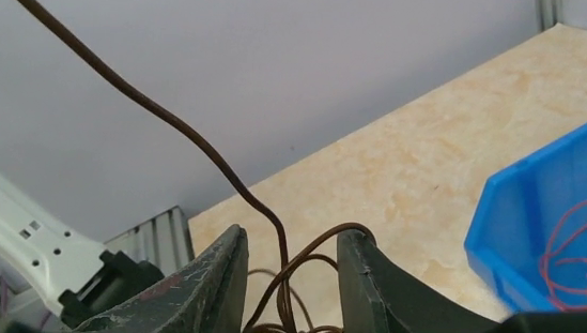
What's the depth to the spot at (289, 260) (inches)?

Approx. 22.1 in

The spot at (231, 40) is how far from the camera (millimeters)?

Approx. 679 mm

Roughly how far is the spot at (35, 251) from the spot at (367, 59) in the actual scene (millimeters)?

Approx. 550 mm

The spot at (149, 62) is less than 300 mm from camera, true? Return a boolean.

False

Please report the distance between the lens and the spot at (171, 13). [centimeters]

Approx. 64.0 cm

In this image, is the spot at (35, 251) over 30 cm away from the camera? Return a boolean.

True

